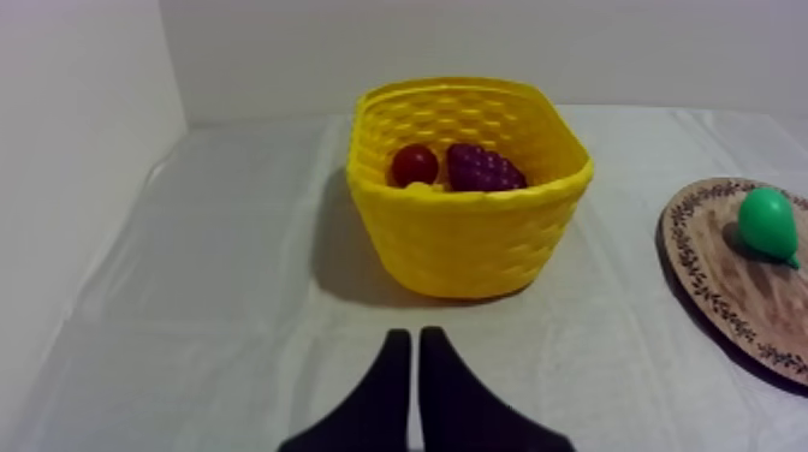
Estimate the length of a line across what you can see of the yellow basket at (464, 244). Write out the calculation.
Physical size ≈ 16.3 cm
Opposite edges: (350, 188), (584, 188)
Size in the image = 584 - 350 = 234 px
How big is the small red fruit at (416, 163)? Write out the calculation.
Physical size ≈ 4.7 cm
Opposite edges: (392, 167), (436, 161)
Size in the image = √((436 - 392)² + (167 - 161)²) = 44 px
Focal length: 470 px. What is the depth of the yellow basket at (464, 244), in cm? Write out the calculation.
Distance = focal length · physical size / size in the image = 470 · 16.3 / 234 = 32.7 cm
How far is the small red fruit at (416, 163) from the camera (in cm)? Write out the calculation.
Distance = focal length · physical size / size in the image = 470 · 4.7 / 44 = 50.2 cm
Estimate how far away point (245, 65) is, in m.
0.673
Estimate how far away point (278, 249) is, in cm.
45.4
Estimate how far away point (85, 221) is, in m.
0.460
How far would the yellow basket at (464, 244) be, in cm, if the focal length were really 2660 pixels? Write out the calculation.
Distance = focal length · physical size / size in the image = 2660 · 16.3 / 234 = 185.3 cm
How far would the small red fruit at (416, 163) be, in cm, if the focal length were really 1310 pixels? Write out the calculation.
Distance = focal length · physical size / size in the image = 1310 · 4.7 / 44 = 139.9 cm
